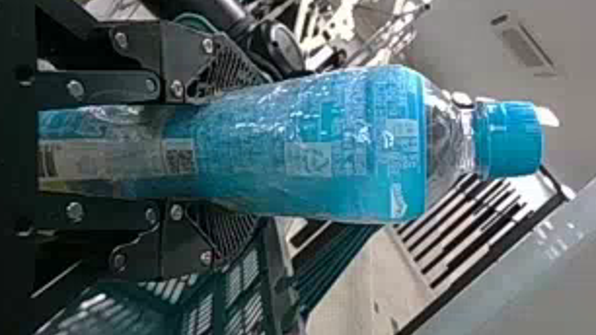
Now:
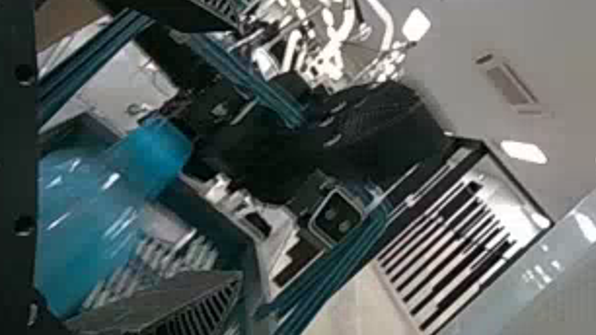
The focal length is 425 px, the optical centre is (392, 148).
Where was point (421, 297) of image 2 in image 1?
[432, 256]
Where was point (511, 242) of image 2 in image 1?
[521, 205]
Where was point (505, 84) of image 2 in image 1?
[520, 46]
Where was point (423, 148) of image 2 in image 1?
moved
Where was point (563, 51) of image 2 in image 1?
[581, 12]
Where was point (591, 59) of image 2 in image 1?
out of view
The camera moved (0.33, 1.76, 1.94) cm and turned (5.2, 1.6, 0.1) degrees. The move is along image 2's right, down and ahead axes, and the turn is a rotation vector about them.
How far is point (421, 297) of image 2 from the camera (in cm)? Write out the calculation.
Match in image 1: (432, 256)
Lens distortion: small
Corrected for the turn = (432, 256) rotated by (-5.2, -1.6, -0.1) degrees = (421, 298)
Disparity in y = 298 - 297 = 1 px, too small to triangulate
Estimated depth ≈ 347.8 cm
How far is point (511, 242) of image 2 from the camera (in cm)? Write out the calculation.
Match in image 1: (521, 205)
Lens distortion: small
Corrected for the turn = (521, 205) rotated by (-5.2, -1.6, -0.1) degrees = (510, 244)
Disparity in y = 244 - 242 = 2 px, too small to triangulate
Estimated depth ≈ 354.3 cm
